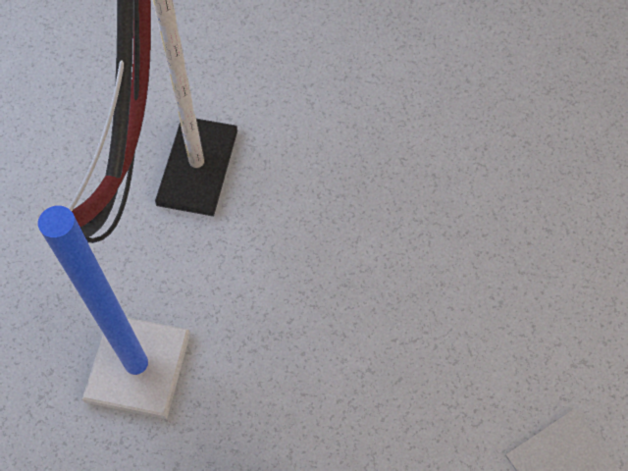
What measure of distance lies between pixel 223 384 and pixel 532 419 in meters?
0.285

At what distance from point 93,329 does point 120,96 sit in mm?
289

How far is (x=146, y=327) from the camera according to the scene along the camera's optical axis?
0.793 m

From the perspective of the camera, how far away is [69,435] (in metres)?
0.762

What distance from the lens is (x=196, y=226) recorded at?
0.857 meters

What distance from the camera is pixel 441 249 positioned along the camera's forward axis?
849mm

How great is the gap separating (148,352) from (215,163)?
209mm

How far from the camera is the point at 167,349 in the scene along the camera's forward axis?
2.570ft

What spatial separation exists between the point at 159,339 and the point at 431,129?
363mm

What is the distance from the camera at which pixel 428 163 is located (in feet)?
2.931

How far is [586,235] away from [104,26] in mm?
577

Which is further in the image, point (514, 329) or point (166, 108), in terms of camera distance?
point (166, 108)

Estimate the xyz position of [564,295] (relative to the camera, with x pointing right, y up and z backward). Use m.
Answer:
(0.245, -0.059, -0.829)

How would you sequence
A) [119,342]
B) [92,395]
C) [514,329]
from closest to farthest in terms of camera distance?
[119,342] → [92,395] → [514,329]

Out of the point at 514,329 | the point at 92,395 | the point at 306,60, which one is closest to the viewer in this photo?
the point at 92,395

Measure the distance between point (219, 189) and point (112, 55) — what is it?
220 mm

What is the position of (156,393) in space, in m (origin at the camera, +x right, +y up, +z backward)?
(-0.142, -0.143, -0.765)

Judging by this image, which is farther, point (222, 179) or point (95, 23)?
point (95, 23)

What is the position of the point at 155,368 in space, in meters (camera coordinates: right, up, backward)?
(-0.145, -0.121, -0.775)

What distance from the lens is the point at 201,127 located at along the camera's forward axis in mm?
891

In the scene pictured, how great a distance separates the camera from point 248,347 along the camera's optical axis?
80.1cm

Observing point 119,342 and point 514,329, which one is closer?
point 119,342

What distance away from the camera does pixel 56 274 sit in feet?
2.727
